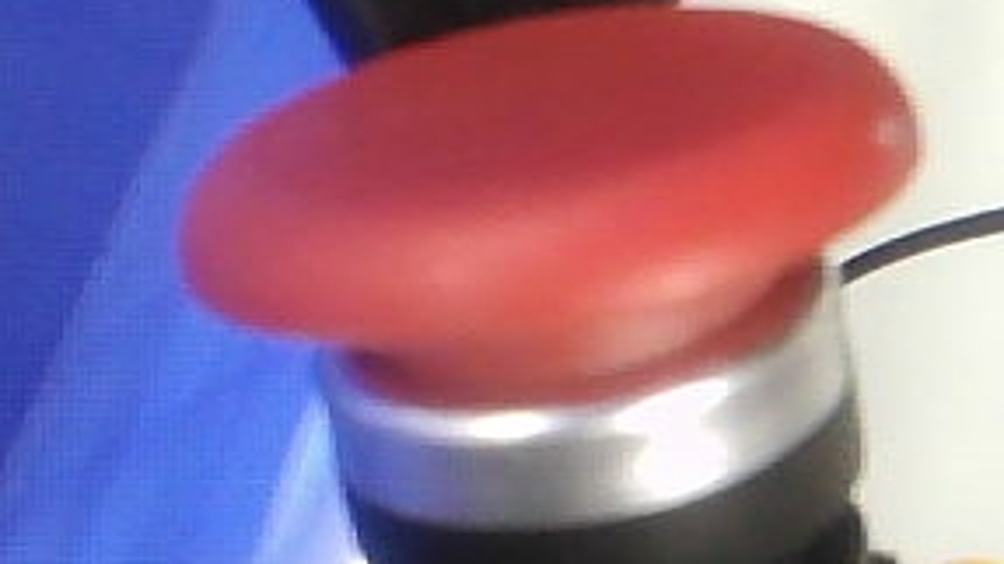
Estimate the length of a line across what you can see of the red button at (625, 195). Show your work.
Physical size: about 4.0 cm
Edge pixels: (186, 269), (914, 147)
Size in the image = sqrt((914 - 186)^2 + (269 - 147)^2) = 738 px
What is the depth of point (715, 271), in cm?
8.4
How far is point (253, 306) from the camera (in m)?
0.09
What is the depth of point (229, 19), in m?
0.35
